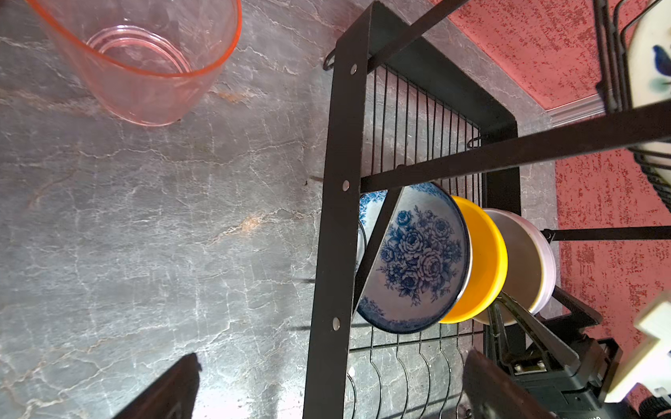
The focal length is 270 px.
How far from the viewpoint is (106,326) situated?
16.2 cm

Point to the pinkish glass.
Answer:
(139, 53)

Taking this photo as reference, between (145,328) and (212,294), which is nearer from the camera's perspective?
(145,328)

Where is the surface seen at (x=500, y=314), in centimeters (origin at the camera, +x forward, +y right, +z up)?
(26.6, 16.4, -9.7)

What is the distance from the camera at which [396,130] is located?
33.0 cm

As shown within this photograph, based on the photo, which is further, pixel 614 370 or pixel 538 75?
pixel 538 75

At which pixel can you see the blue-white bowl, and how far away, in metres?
(418, 255), 0.244 metres

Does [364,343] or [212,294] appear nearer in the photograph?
[212,294]

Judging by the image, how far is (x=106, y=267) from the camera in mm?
165

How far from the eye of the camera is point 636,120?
3.60 inches

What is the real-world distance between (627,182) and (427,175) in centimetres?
74.5

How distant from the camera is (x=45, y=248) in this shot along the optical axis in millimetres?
151

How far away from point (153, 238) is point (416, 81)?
320 millimetres

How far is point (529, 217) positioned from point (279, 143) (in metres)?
0.54

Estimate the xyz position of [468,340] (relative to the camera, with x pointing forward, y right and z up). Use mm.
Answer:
(379, 188, -174)

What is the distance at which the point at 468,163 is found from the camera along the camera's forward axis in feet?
0.43

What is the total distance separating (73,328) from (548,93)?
0.88 meters

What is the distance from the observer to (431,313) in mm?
211

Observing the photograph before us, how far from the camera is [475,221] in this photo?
234mm
